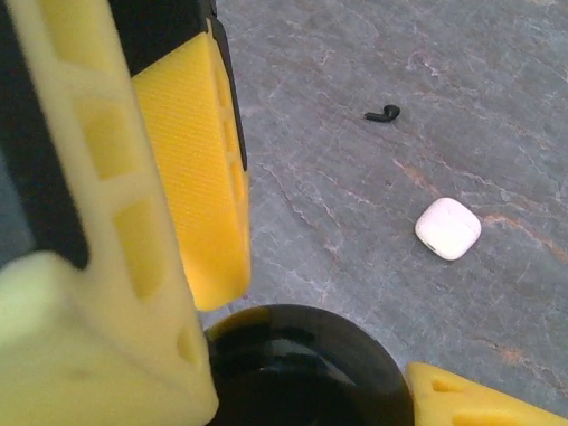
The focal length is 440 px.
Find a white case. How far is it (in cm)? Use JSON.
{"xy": [447, 229], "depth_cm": 34.9}
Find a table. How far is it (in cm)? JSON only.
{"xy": [439, 50], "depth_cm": 44.9}
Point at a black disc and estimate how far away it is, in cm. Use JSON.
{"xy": [294, 408], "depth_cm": 7.4}
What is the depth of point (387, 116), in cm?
40.7
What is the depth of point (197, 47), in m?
0.089
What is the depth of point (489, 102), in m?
0.424
